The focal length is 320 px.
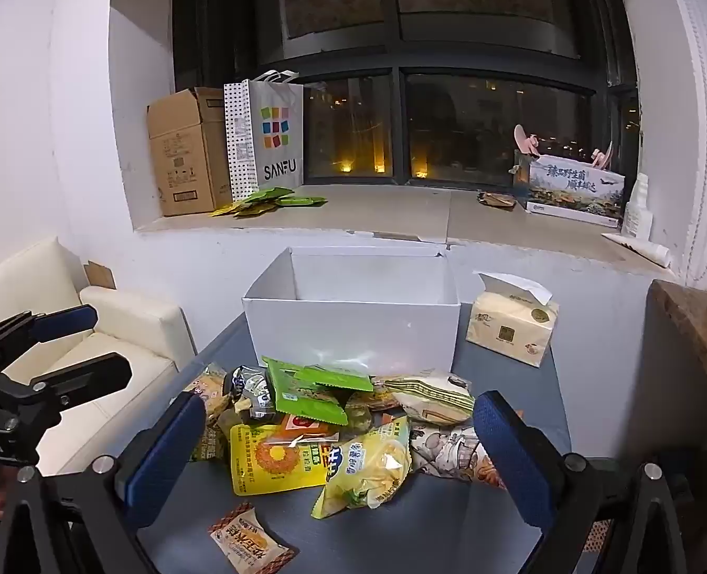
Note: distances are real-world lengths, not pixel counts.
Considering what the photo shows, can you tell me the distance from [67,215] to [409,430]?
151.3 centimetres

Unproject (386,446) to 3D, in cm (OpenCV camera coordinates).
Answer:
(3.1, 14.5, 26.7)

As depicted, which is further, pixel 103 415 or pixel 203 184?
pixel 203 184

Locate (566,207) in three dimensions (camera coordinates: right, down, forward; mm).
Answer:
(578, -221, 717)

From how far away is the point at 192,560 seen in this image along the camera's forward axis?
19.7cm

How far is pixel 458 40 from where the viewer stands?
0.78 metres

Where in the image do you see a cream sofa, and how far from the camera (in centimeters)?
[95,338], 96.7 centimeters

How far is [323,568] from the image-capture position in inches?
8.13

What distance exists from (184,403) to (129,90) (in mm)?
1084

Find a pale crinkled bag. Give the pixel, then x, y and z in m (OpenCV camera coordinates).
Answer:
(430, 396), at (0.062, 0.086, 0.242)

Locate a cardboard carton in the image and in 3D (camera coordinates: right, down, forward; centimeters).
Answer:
[184, 149], at (-49.3, -41.8, 80.3)

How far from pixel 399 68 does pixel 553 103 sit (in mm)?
527

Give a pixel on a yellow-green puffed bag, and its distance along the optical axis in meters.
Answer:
(367,464), 0.257 meters

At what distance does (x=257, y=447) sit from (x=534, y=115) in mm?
1150

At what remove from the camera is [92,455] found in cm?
55.0

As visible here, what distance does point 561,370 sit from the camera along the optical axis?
59.9cm

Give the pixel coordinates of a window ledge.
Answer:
(394, 207)

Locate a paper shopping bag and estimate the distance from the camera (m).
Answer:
[274, 140], 0.962 m

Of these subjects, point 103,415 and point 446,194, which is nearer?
point 103,415

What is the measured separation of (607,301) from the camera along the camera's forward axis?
0.50 meters

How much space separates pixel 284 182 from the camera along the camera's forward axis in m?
1.06

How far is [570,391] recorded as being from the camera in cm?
61.2

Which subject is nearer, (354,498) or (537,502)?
(537,502)
